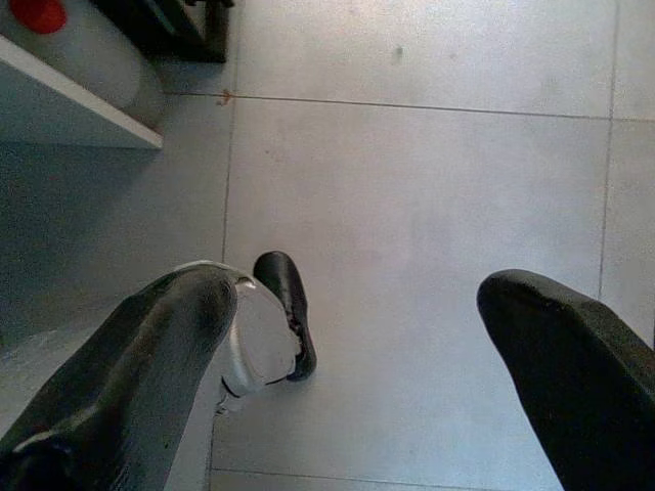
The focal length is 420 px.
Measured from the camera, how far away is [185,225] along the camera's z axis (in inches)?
25.25

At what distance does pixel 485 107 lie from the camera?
63.0 cm

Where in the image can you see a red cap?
[39,12]

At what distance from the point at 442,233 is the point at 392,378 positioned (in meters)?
0.24

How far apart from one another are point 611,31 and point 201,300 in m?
0.80

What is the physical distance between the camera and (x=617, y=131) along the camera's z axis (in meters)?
0.63

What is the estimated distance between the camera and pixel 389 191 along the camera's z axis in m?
0.64

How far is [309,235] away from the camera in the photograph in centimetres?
63.9

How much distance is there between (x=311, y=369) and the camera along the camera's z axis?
0.63m

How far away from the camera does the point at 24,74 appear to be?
0.36m

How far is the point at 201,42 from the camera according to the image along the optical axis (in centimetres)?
58.2

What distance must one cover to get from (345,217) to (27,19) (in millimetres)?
434

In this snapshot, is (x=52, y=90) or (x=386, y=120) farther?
(x=386, y=120)

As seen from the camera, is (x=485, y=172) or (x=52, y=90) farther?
(x=485, y=172)

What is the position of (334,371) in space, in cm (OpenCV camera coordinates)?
(1.6, 19.9, 64.2)

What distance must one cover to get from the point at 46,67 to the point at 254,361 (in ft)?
1.12

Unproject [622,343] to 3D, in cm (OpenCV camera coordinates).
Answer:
(4.8, 1.6, 6.6)
